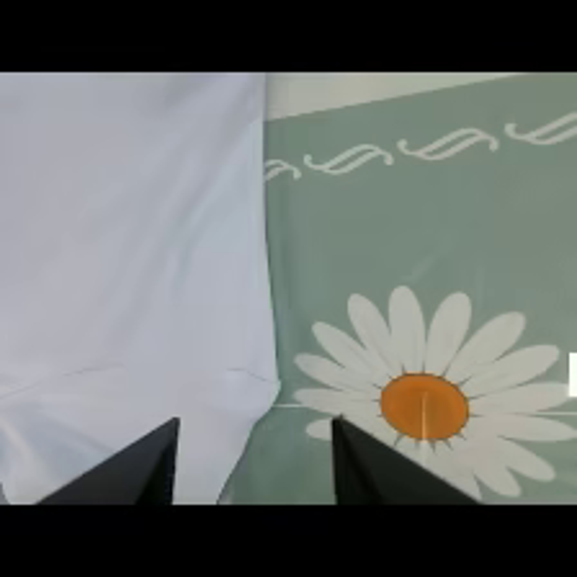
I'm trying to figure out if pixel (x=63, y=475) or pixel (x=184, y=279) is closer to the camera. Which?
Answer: pixel (x=184, y=279)
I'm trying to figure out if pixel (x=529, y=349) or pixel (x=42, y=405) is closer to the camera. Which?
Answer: pixel (x=529, y=349)
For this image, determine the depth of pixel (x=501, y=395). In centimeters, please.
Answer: 26.9 centimeters
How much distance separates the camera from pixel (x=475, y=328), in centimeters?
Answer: 25.5 centimeters
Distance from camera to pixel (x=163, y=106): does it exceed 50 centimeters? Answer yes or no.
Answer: no
